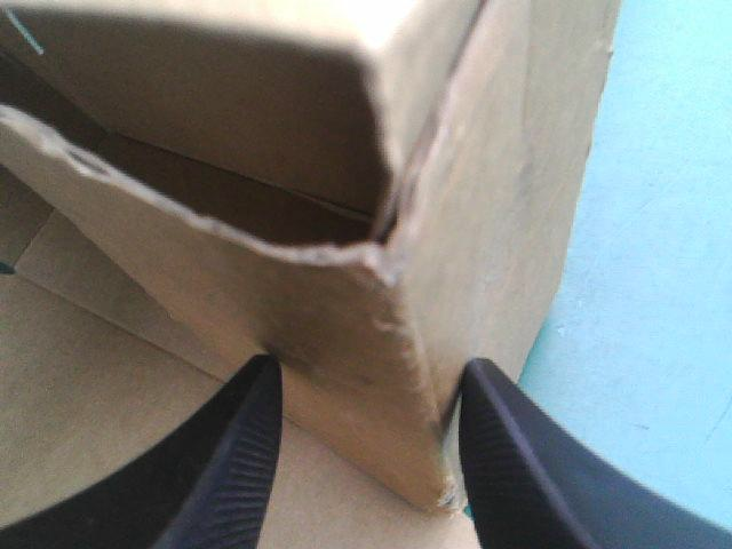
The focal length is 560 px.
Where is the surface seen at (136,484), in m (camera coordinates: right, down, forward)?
(-0.029, 0.030, 0.072)

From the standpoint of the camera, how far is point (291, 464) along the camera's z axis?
0.235 meters

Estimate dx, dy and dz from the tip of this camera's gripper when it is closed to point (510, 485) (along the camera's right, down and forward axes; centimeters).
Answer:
(2.1, 0.4, -3.5)

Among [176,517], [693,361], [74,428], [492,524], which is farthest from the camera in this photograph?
[74,428]

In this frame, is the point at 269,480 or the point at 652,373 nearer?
the point at 269,480

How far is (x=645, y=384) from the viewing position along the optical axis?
0.231m

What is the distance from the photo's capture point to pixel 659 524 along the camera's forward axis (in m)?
0.065

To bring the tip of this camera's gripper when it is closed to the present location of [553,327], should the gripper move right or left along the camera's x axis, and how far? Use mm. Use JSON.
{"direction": "right", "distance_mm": 81}

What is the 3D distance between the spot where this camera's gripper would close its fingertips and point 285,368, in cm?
2.7

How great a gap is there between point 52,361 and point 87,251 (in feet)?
0.222

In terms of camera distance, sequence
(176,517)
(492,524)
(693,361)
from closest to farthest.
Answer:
(176,517)
(492,524)
(693,361)

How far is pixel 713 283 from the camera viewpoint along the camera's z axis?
0.250 meters

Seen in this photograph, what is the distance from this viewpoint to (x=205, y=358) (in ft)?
0.907

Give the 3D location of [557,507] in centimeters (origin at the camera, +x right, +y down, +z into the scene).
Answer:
(2.3, 3.1, 6.9)

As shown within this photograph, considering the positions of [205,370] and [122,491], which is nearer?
[122,491]

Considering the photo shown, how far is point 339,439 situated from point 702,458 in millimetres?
136

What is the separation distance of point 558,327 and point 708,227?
89 mm

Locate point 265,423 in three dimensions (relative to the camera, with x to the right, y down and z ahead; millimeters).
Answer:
(-18, 33, 105)

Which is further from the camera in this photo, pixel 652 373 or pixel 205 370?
pixel 205 370

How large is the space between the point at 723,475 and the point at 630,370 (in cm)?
4.8

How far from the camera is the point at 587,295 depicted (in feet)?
0.839

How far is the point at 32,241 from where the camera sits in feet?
1.106

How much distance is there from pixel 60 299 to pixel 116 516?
11.25 inches

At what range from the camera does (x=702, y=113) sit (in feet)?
0.988

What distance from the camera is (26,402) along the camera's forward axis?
0.282 m

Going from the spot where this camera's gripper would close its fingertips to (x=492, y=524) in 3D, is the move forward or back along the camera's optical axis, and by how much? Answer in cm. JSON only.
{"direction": "back", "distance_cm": 2.5}

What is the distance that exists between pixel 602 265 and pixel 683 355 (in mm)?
50
